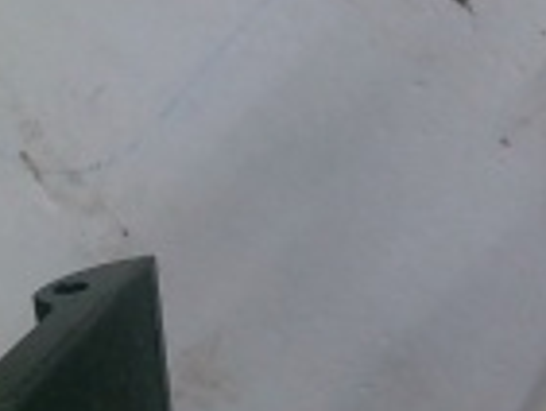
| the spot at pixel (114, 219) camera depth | 24.0 centimeters |
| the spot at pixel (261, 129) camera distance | 23.6 centimeters |
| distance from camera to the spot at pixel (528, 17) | 22.7 centimeters |
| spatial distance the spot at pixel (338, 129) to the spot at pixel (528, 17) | 6.0 centimeters |
